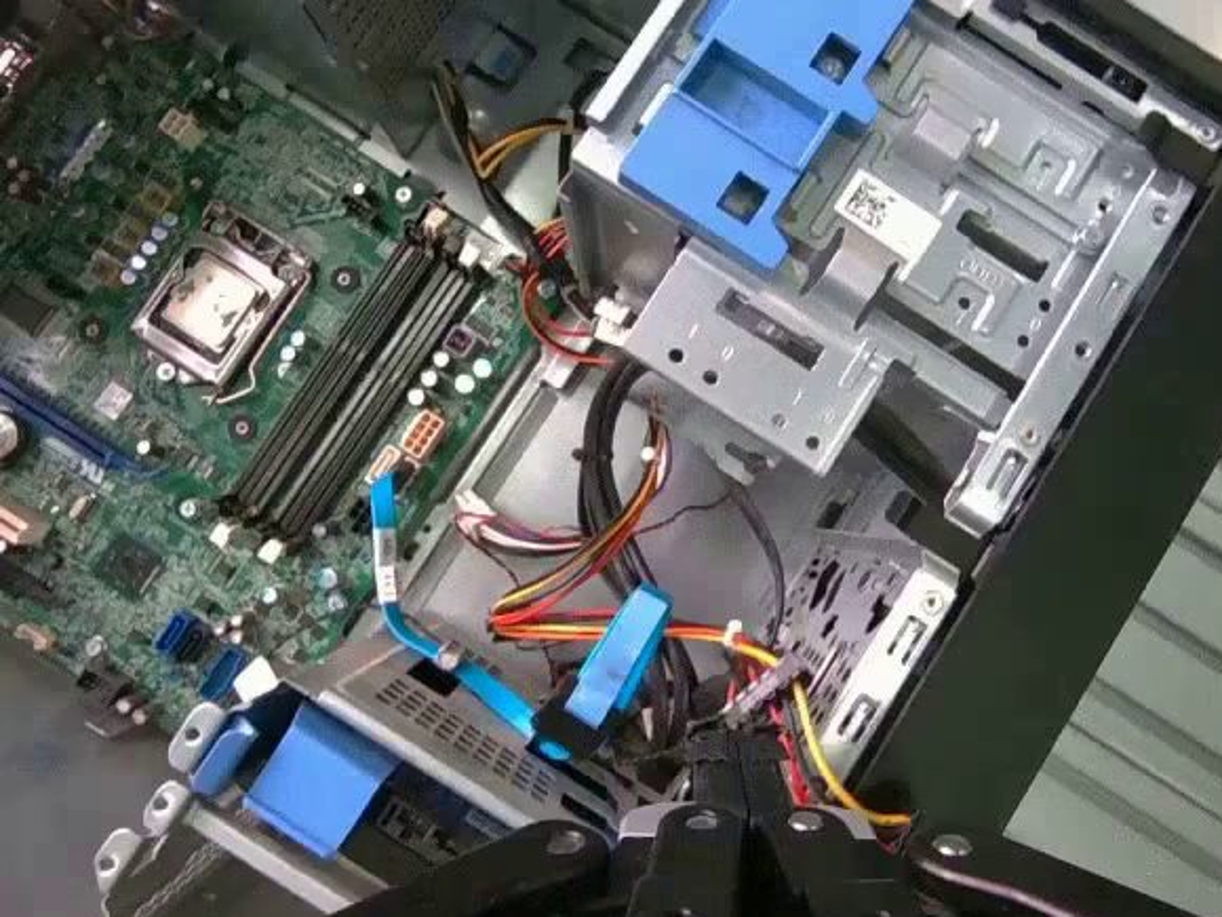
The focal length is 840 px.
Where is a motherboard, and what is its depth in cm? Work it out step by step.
Pixel: (255, 323)
Opposite edges: (15, 633), (340, 135)
Size in the image = sqrt((340 - 15)^2 + (633 - 135)^2) = 595 px
Physical size: about 24.2 cm
Distance from the camera = focal length * physical size / size in the image = 840 * 24.2 / 595 = 34.2 cm
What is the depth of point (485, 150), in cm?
34.8
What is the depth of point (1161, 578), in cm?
38.0
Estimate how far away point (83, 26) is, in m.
0.34
